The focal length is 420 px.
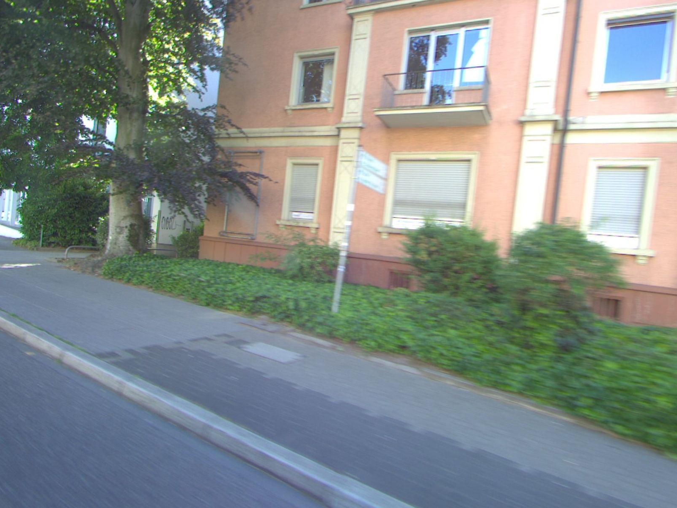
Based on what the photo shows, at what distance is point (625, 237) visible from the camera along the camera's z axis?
9989 millimetres

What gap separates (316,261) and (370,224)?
2.35 meters

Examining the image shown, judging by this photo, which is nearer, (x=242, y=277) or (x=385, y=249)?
(x=242, y=277)

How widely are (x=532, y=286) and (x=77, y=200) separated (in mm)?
19715

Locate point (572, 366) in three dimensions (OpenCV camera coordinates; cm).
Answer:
(277, 129, 491)

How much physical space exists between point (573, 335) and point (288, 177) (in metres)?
10.4

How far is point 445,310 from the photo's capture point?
21.7ft

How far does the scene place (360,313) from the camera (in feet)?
22.5

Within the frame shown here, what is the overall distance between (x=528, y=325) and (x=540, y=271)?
901 mm

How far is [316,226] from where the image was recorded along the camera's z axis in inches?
524

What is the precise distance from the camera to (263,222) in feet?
47.2

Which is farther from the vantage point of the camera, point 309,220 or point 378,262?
point 309,220

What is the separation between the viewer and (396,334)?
5910 mm

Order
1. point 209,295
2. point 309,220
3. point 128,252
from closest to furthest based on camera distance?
point 209,295, point 128,252, point 309,220

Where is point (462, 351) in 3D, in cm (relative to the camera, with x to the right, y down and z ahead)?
(159, 120, 532)

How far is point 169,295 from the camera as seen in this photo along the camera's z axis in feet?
30.9

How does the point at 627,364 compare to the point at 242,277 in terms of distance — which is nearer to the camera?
the point at 627,364

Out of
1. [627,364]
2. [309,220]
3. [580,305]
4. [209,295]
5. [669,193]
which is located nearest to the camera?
[627,364]

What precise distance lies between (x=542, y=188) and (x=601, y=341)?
5.32 metres

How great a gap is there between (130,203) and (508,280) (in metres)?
9.66

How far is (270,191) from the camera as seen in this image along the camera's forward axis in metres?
14.3

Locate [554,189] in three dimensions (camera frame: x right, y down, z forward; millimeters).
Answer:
(5429, -1560, 10514)

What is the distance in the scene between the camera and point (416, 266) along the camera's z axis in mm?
8355
